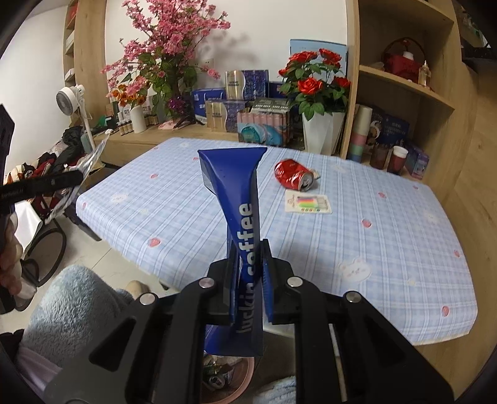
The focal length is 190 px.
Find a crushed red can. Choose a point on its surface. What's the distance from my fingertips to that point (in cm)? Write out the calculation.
Where the fingertips would meet: at (250, 252), depth: about 12.9 cm
Crushed red can: at (290, 173), depth: about 46.6 cm
Ahead = object depth - fingertip depth = 46.6 - 12.9 = 33.7 cm
Right of the fingertips: about 10.3 cm
Down from the fingertips: about -10.2 cm
Straight-line distance = sqrt(ahead^2 + right^2 + down^2) = sqrt(33.7^2 + 10.3^2 + (-10.2)^2) = 36.7 cm
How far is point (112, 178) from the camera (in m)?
0.566
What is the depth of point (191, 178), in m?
0.538
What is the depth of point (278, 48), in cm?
75.9
